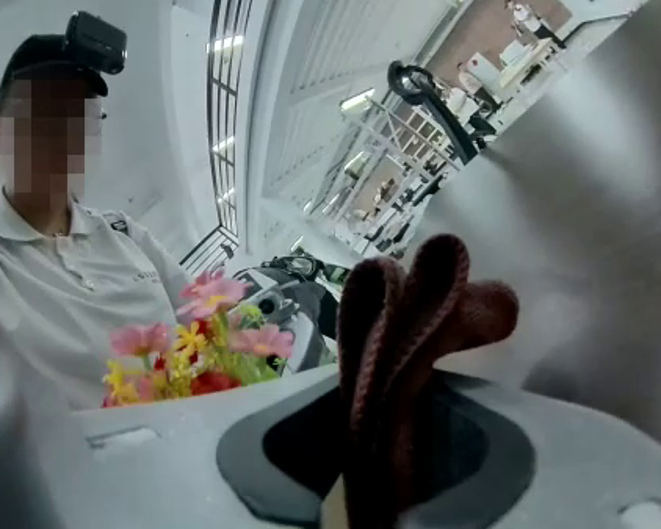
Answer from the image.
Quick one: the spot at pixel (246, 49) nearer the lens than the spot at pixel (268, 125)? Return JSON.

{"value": true}

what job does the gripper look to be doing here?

handling a folded cloth

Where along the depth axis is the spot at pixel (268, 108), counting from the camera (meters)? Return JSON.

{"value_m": 2.590}

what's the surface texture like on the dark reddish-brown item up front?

It has a woven, ribbed fabric texture.

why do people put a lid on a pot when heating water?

It traps heat and steam, so the water boils faster.

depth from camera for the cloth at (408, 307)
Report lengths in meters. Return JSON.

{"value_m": 0.073}

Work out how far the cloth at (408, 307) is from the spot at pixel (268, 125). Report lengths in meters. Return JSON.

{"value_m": 3.363}

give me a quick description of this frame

A tilted wrist-cam view shows a folded brown cloth at the gripper, with artificial-looking flowers, a person in a white polo and cap, and a big bright workspace behind.

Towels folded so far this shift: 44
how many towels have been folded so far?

44 towels

